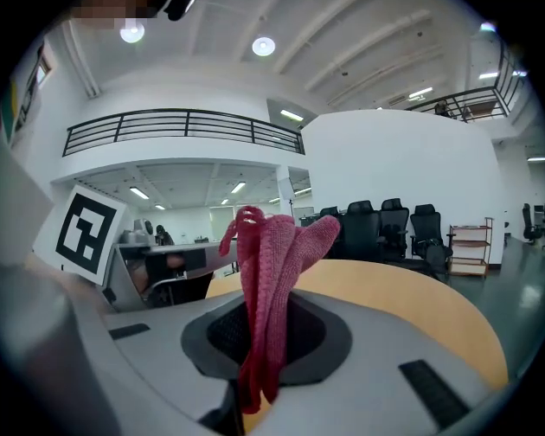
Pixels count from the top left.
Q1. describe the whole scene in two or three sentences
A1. A gripper holds a bunched pinkish-red cloth in front of a light wood table with a curved edge. Behind it are black office chairs, a small shelf rack and a big white wall, in a high-ceilinged room with a railed upper level. A black and white square marker board is on the left.

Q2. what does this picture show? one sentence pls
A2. A fisheye view from a gripper with a pinkish-red cloth hanging in front of it, in a large white office-like space with a wood table and black chairs.

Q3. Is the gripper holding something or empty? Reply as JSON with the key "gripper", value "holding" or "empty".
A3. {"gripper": "holding"}

Q4. Say the depth of the spot at (390, 242). Answer in cm. Roughly is fine. Spell it out.
A4. one hundred sixty centimetres

